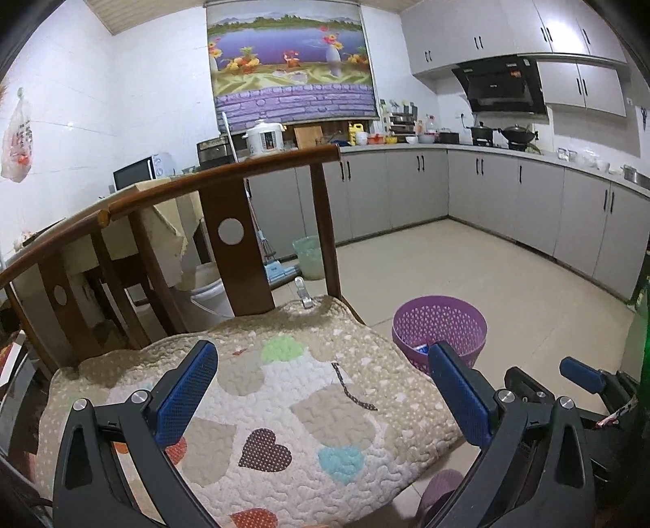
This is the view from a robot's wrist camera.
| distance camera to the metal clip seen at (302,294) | 24 in |
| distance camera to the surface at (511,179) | 57 in |
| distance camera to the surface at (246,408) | 13 in |
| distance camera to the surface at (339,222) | 74 in |
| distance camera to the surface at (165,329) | 19 in |
